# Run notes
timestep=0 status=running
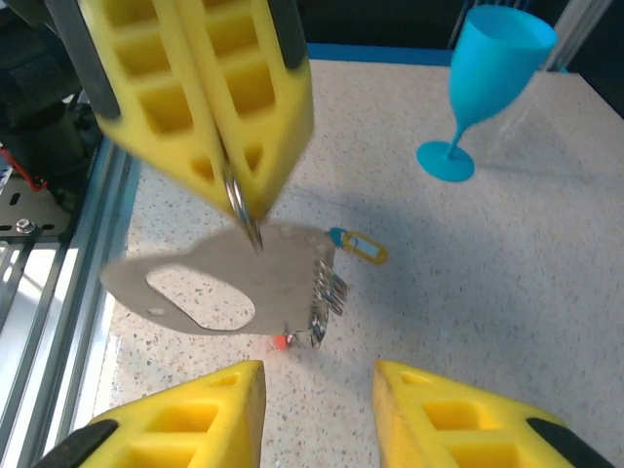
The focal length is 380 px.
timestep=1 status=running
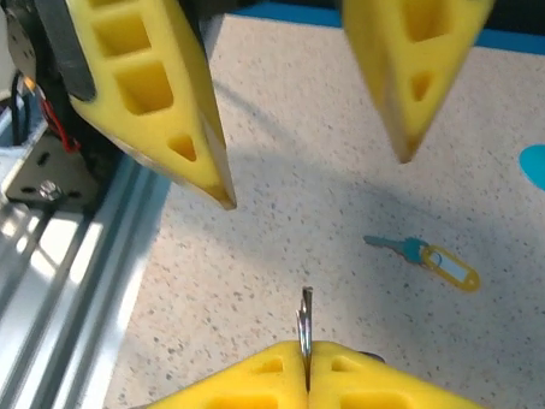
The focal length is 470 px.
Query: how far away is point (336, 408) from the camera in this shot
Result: It's 6.7 centimetres away.
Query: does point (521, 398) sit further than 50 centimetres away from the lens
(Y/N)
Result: N
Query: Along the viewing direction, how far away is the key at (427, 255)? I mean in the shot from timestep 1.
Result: 36.5 centimetres, roughly.
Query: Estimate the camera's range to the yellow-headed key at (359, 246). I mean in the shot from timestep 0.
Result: Somewhere near 38.3 centimetres.
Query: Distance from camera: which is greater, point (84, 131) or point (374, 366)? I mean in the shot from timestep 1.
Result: Point (84, 131), it's more distant.
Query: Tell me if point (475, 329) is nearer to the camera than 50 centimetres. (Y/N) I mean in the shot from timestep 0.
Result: Y
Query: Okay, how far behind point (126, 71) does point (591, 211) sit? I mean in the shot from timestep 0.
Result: The gap is 37.2 centimetres.
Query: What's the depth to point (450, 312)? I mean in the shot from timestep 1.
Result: 33.3 centimetres from the camera.
